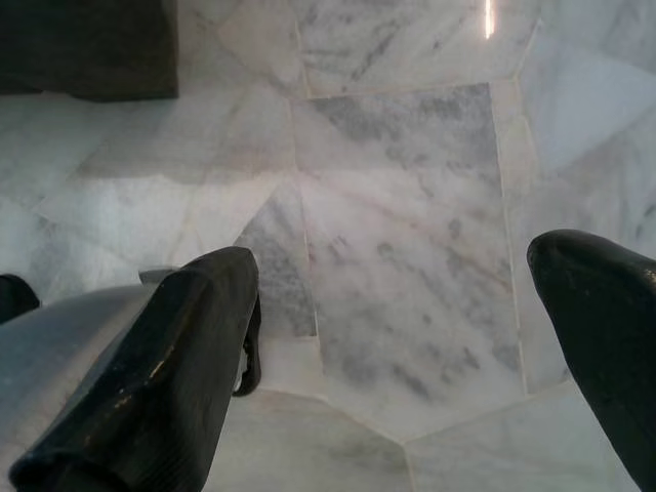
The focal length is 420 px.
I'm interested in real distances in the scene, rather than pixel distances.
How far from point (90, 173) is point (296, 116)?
0.317 m

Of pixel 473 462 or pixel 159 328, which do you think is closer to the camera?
pixel 159 328

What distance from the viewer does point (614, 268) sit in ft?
0.236

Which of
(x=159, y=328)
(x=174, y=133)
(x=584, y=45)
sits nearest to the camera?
(x=159, y=328)

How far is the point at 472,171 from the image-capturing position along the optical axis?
0.644 meters

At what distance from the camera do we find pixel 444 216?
2.106ft

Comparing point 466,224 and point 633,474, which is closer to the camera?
point 633,474

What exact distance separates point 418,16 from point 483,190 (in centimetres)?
28.8

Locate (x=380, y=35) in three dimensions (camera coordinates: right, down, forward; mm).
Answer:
(84, -313, 633)

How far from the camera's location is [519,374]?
65.1 cm

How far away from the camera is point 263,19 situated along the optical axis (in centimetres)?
61.9

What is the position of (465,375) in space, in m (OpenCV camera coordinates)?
(0.220, 0.217, 0.645)

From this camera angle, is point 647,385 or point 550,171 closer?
point 647,385

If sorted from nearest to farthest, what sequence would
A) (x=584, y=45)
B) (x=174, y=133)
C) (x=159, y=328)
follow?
1. (x=159, y=328)
2. (x=174, y=133)
3. (x=584, y=45)

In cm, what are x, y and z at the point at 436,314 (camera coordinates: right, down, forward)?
(17.1, 11.9, 64.1)

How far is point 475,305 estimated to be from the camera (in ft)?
2.116

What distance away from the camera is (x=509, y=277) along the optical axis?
649 mm

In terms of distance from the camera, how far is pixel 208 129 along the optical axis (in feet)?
2.025

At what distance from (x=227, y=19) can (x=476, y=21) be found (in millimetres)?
386

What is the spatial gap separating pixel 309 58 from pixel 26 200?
1.537 ft

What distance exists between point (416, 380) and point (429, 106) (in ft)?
1.407

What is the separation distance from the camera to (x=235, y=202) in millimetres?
621

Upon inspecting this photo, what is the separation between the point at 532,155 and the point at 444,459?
0.503 meters
